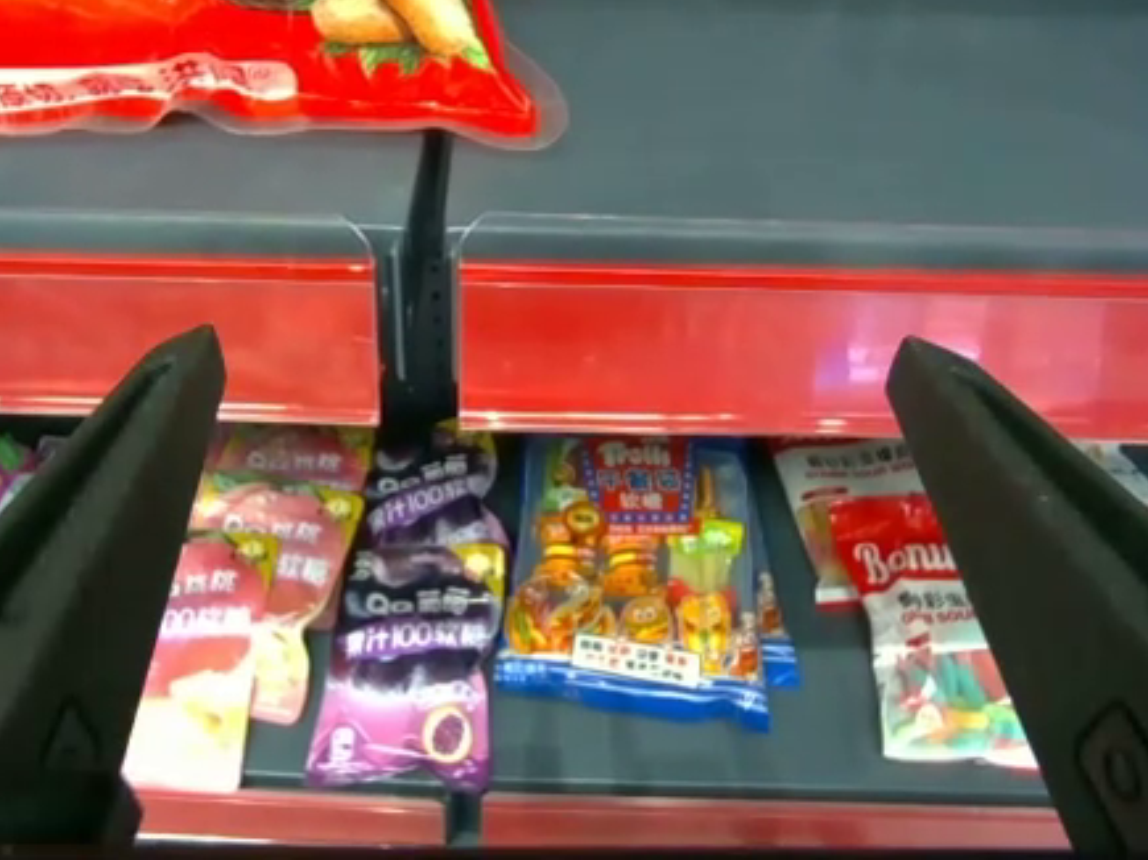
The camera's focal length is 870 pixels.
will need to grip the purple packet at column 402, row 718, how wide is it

~0.100 m

